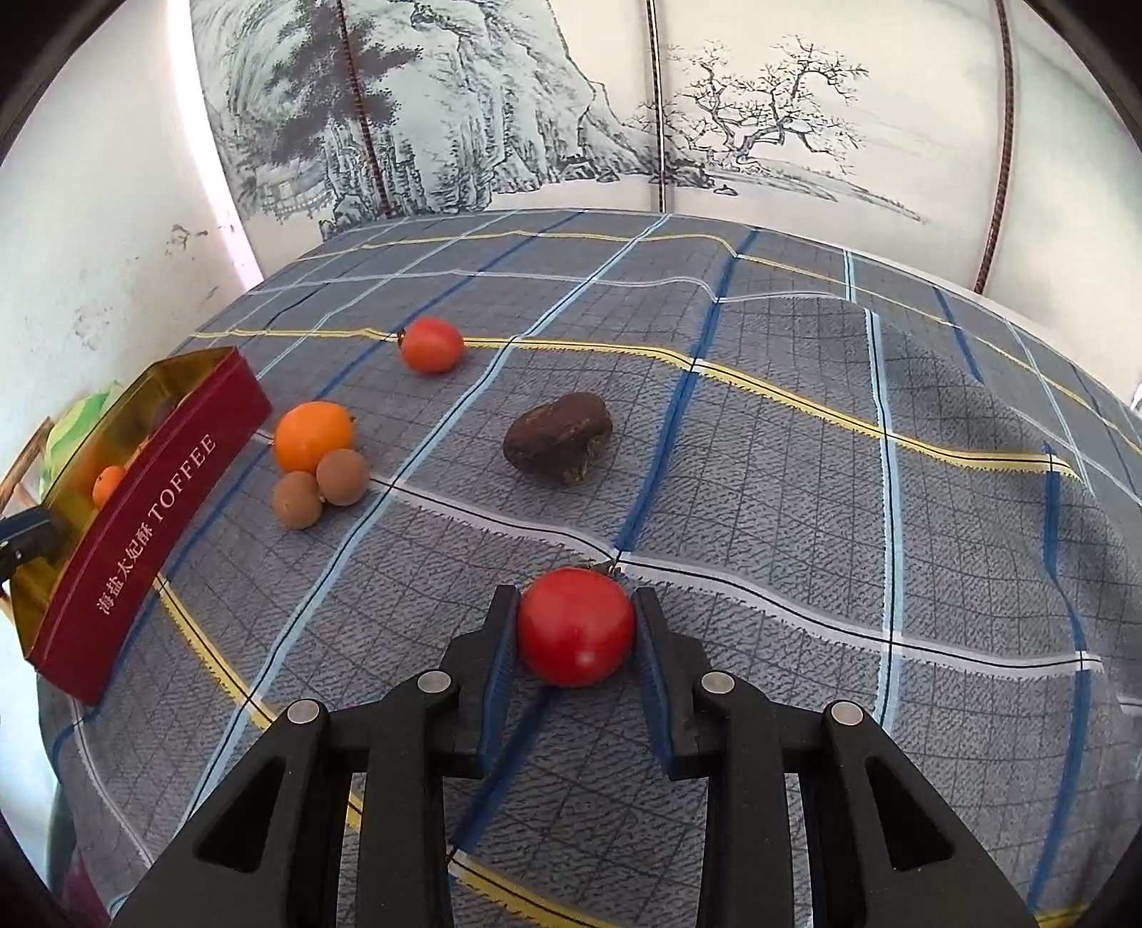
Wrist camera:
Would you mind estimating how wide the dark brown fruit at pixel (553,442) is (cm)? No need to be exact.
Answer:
That'd be about 3 centimeters.
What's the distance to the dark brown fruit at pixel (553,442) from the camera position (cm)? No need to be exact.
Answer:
Roughly 15 centimeters.
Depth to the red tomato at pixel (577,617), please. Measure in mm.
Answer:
Roughly 103 millimeters.
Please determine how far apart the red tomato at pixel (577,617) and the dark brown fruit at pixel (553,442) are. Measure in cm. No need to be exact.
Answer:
Roughly 7 centimeters.
